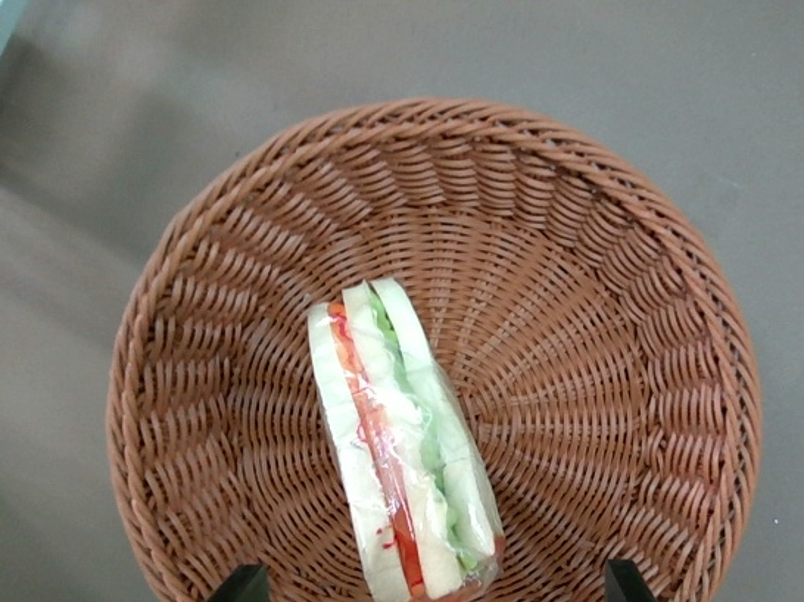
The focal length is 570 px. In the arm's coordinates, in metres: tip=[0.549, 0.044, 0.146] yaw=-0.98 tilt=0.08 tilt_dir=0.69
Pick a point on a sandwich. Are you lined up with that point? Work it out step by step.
Sandwich: pixel (398, 457)
Going straight down, the gripper lands at: (441, 504)
Offset right in the picture ≈ -0.017 m
Offset up in the picture ≈ 0.013 m
Picture right, in the arm's axes = (cos(yaw), sin(yaw)) = (cos(-0.98), sin(-0.98)) = (0.557, -0.830)
Picture up, in the arm's axes = (-sin(yaw), cos(yaw)) = (0.830, 0.557)
Move = offset right × picture right + offset up × picture up = -0.017 × (0.557, -0.830) + 0.013 × (0.830, 0.557) = (0.001, 0.021) m
New position = tip + move = (0.549, 0.044) + (0.001, 0.021) = (0.550, 0.065) m
Length of the move = √(0.001² + 0.021²) = 0.021 m
Lined up (within 0.02 m)? 0.021 ≥ 0.02, so no
